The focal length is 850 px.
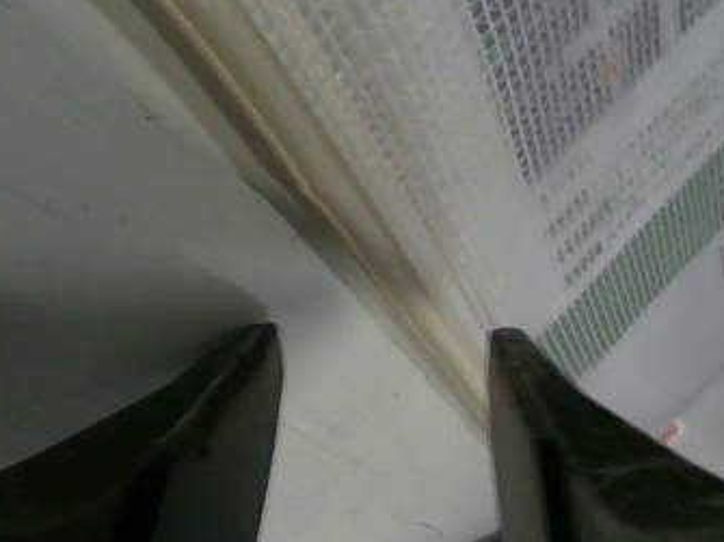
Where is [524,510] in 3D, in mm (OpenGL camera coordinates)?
(19, -28, -100)

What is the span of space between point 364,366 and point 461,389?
0.044m

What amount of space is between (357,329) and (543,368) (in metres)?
0.059

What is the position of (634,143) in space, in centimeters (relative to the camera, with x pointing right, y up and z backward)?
(6.4, 3.0, -19.6)

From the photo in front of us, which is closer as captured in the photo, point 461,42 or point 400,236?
point 461,42

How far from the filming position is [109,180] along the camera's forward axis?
11.4cm

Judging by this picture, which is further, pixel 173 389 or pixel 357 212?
pixel 357 212

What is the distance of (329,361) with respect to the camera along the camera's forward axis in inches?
6.75

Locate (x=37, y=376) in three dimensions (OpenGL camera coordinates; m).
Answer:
(-0.047, -0.015, -0.126)

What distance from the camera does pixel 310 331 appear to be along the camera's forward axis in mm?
162

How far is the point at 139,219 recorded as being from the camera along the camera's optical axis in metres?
0.121

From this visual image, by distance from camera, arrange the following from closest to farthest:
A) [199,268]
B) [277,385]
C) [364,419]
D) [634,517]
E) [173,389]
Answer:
1. [634,517]
2. [173,389]
3. [199,268]
4. [277,385]
5. [364,419]

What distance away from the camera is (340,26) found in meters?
0.122

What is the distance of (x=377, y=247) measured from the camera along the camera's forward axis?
0.523 ft

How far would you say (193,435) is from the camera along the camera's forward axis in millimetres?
98

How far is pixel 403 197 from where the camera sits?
0.508ft

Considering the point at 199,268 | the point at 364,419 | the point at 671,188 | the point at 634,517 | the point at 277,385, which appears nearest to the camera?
the point at 634,517

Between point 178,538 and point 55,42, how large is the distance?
0.057 m

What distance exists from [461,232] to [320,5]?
67 millimetres

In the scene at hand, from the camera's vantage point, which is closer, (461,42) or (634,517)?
(634,517)

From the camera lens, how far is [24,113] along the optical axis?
10.1cm

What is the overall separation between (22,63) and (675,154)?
0.166m

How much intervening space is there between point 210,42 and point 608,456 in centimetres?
7.1
